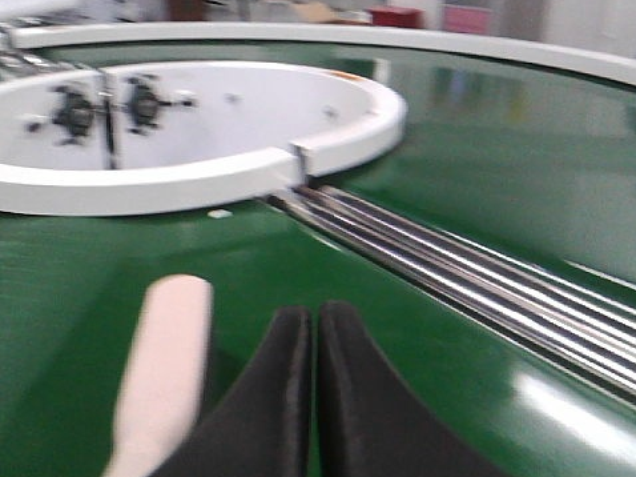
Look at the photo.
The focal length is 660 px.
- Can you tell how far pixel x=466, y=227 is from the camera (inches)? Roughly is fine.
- 25 inches
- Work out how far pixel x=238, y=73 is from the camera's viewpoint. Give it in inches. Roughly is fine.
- 45 inches
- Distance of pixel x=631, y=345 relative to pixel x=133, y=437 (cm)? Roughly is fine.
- 34 centimeters
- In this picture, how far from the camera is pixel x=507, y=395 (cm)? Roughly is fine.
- 41 centimeters
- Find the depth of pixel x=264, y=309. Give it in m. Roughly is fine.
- 0.49 meters
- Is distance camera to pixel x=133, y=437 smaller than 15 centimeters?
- No
